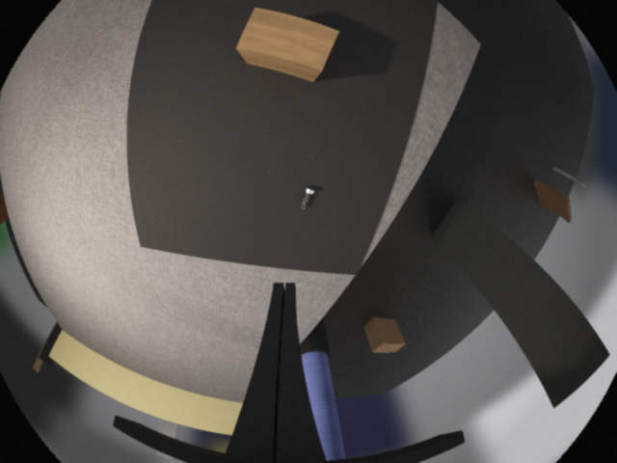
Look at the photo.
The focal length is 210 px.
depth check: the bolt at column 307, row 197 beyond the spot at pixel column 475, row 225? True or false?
false
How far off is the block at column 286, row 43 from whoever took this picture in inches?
5
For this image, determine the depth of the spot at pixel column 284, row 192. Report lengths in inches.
10
